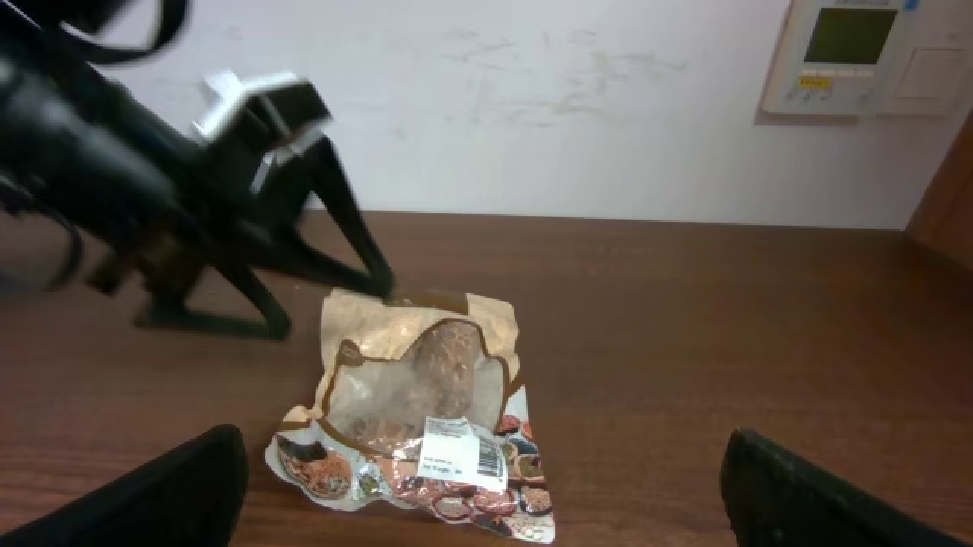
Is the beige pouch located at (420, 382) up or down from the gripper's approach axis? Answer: down
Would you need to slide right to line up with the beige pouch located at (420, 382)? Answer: No
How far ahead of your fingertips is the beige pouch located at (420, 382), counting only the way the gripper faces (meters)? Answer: 0.183
